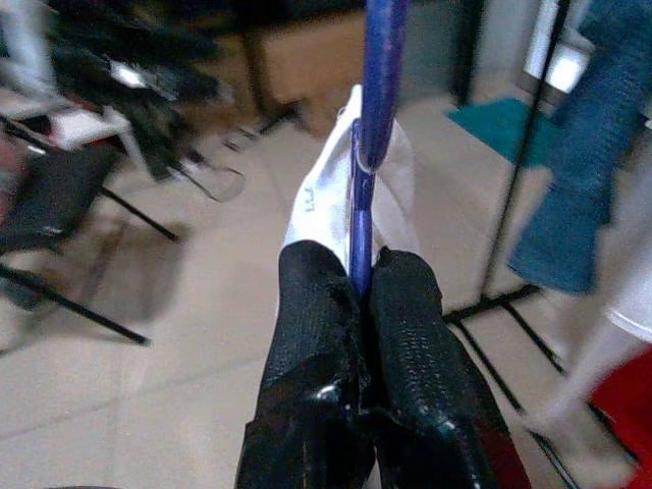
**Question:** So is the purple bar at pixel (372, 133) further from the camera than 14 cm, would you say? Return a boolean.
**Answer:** false

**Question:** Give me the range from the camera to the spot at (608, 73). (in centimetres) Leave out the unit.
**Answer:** 40.0

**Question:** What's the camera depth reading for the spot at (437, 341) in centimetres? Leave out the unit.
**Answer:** 6.3

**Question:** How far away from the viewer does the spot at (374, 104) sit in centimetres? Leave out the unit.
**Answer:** 6.9

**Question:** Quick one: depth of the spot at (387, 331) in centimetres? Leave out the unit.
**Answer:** 6.7

